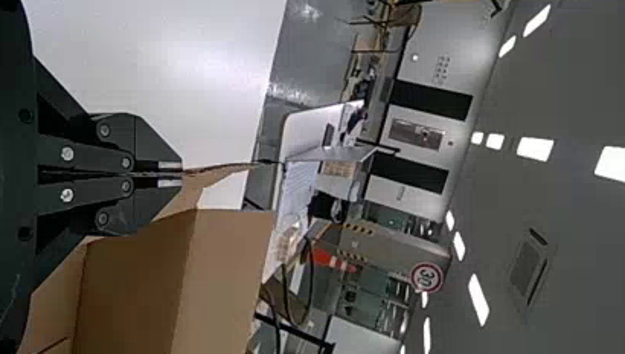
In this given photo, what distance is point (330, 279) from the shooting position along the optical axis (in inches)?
422.02

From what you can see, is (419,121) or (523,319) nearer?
(523,319)

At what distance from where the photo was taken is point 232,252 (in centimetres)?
29.3

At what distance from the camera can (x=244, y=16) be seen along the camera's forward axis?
1.430ft

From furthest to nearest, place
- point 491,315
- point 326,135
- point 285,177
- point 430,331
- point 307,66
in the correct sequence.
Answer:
point 430,331, point 491,315, point 307,66, point 326,135, point 285,177

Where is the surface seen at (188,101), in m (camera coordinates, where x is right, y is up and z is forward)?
(-0.145, 0.088, 0.385)

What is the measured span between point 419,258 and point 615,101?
535.8 cm

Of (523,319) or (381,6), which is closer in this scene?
(523,319)

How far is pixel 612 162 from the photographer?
2732mm

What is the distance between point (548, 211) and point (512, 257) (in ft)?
2.811

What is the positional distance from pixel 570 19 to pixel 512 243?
132.94 inches

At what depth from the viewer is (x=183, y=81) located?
1.211 feet

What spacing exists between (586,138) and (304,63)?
9.801 ft

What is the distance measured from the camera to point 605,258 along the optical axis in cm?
253.9

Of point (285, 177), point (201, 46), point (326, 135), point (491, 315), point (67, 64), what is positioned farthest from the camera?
point (491, 315)

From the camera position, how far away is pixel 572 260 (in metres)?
2.959

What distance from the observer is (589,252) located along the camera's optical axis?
9.068 feet

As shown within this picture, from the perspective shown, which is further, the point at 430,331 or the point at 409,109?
the point at 409,109

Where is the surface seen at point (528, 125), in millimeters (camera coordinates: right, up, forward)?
(3415, 810, 5154)

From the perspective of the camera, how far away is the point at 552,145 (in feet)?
13.386

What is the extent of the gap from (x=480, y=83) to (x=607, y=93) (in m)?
6.436

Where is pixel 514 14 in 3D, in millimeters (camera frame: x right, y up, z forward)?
(5354, 4312, 8591)

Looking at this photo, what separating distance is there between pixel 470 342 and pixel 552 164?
281.1cm
